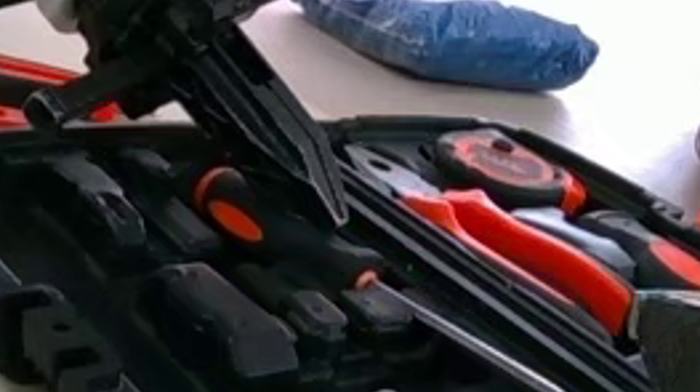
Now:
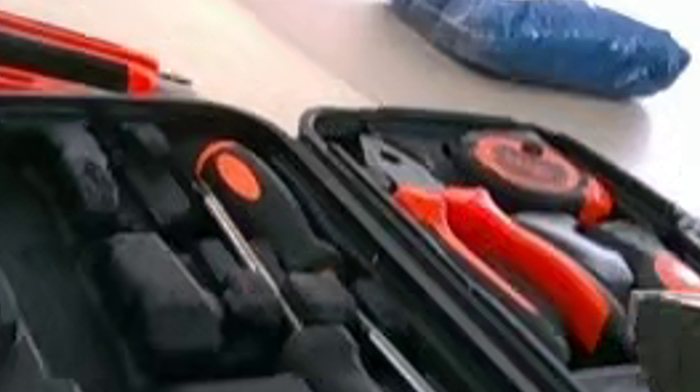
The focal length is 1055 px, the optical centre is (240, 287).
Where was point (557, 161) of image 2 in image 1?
[528, 156]
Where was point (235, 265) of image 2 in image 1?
[286, 286]
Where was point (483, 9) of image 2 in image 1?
[409, 14]
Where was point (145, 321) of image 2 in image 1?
[225, 350]
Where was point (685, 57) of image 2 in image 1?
[594, 48]
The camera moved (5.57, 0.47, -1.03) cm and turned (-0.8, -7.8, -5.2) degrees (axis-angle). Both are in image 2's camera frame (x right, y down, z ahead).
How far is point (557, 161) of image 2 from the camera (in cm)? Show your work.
Match in image 1: (528, 156)
Lens distortion: small
With the camera's turn undone = (528, 156) rotated by (0.8, 7.8, 5.2) degrees = (702, 169)
Shift in x = 702 - 557 = 145 px
Pixels from centre = 702 - 240 = 462 px
Depth = (focal length · move right - pixels from centre · move ahead) / shift = (1055 · 5.57 - 462 · (-1.03)) / 145 = (5876.35 - (-475.86)) / 145 = 6352.21 / 145 = 43.8 cm
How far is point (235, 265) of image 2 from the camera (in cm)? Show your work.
Match in image 1: (286, 286)
Lens distortion: small
With the camera's turn undone = (286, 286) rotated by (0.8, 7.8, 5.2) degrees = (432, 282)
Shift in x = 432 - 235 = 197 px
Pixels from centre = 432 - 240 = 192 px
Depth = (focal length · move right - pixels from centre · move ahead) / shift = (1055 · 5.57 - 192 · (-1.03)) / 197 = (5876.35 - (-197.76)) / 197 = 6074.11 / 197 = 30.8 cm
